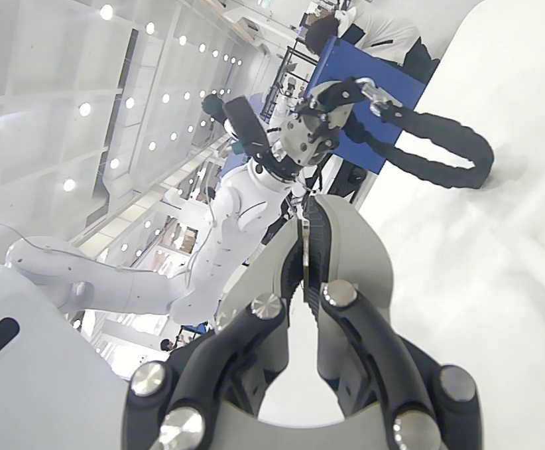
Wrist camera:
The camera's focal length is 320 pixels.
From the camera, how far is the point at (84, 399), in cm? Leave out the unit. 39.3
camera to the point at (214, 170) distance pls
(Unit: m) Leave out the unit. 6.586
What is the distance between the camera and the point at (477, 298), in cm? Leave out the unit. 35.2
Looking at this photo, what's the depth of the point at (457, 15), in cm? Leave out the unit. 211.2
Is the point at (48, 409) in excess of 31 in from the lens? No
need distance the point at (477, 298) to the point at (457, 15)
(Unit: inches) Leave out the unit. 101.8
